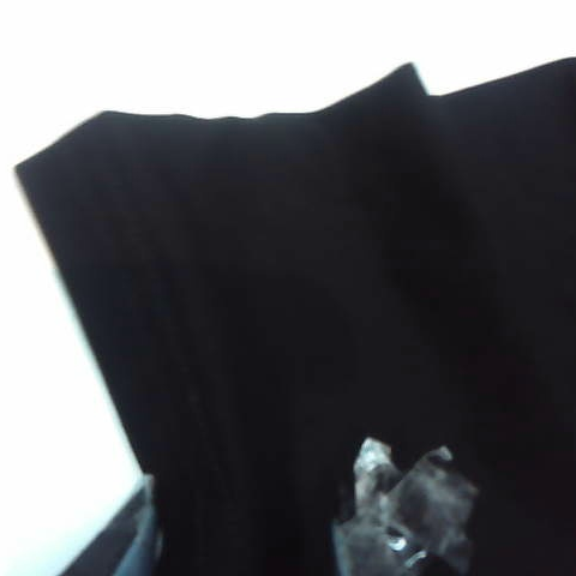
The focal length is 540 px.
Prompt: Point the gripper at the T-shirt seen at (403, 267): going by the camera picture, up or down?
Response: Up.

Prompt: How far must the arm move sideways so the gripper is aligned with the T-shirt?
Response: Right 0.035 m.

Prompt: How far from the camera would you say the T-shirt is?
Response: 0.135 m.

